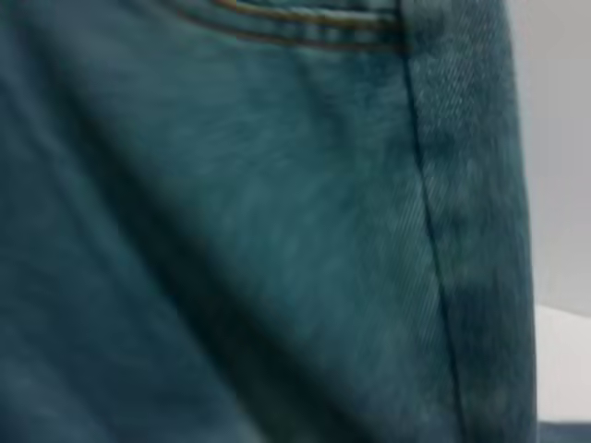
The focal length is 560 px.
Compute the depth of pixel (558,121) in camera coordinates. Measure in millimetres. The camera is 291 millimetres from pixel (558,121).
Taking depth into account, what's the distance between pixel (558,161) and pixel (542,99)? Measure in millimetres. 35 millimetres
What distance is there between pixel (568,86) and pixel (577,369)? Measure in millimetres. That's roughly 146 millimetres.
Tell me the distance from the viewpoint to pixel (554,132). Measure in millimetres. I'd say 294 millimetres.
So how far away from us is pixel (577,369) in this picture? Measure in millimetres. I'd estimate 294 millimetres.
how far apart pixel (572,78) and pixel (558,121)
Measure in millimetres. Looks like 22 millimetres.
